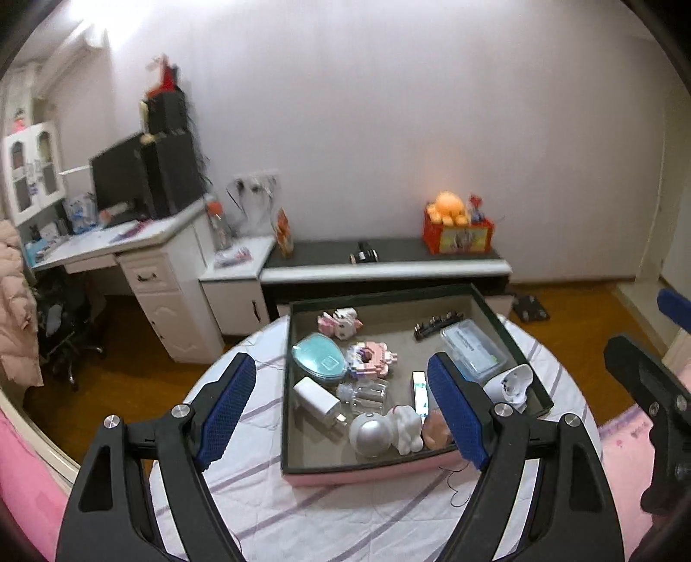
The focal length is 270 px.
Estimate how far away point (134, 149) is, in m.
0.932
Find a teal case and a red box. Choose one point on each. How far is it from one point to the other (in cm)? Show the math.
Teal case: at (319, 359), depth ≈ 31.1 cm
Red box: at (455, 228), depth ≈ 115.3 cm
Gap in the image plane ≈ 67.0 cm
Depth gap = 115.3 − 31.1 = 84.2 cm
Total distance = √(gap in the image plane² + depth gap²) = √(67.0² + 84.2²) = 107.6 cm
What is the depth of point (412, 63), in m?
0.903
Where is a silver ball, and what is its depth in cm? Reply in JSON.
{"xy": [371, 435], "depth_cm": 21.9}
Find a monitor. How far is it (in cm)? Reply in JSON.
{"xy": [125, 182], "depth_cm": 102.3}
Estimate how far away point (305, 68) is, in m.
0.934
